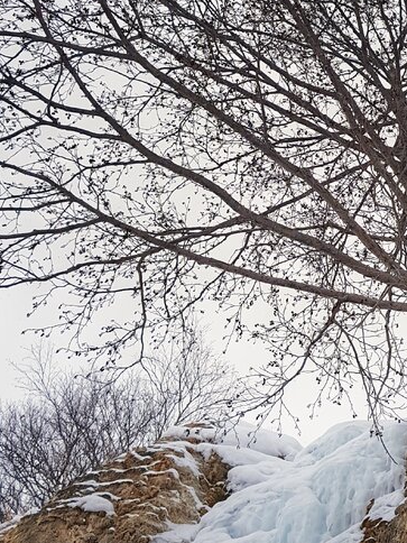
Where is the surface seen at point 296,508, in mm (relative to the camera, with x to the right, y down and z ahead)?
(924, 2194, 6151)

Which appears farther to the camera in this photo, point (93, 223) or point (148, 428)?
point (148, 428)

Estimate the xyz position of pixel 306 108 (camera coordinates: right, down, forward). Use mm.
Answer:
(820, -1302, 4734)

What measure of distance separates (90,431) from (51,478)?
4.12 ft

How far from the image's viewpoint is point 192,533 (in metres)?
6.50

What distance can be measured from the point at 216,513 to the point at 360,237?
3.80 metres

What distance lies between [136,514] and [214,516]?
0.77 m

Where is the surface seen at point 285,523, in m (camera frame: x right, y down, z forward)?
(0.81, 2.29, 6.07)

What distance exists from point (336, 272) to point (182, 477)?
3.18m

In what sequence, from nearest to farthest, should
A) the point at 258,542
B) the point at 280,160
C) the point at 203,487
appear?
1. the point at 280,160
2. the point at 258,542
3. the point at 203,487

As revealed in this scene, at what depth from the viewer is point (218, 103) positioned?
5.13 metres

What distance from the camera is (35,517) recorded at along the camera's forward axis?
6.73m

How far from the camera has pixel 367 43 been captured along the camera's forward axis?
13.8 ft

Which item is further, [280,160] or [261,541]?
[261,541]

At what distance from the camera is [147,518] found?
21.5ft

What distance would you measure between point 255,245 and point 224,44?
1673mm

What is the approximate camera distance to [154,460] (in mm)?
7339

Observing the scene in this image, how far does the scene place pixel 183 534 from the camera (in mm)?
6493

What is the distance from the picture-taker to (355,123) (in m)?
4.38

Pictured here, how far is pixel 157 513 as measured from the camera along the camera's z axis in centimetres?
667

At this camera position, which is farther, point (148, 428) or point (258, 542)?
point (148, 428)

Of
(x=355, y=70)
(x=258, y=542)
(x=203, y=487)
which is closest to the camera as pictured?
(x=355, y=70)

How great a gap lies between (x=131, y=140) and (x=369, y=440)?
14.1 ft
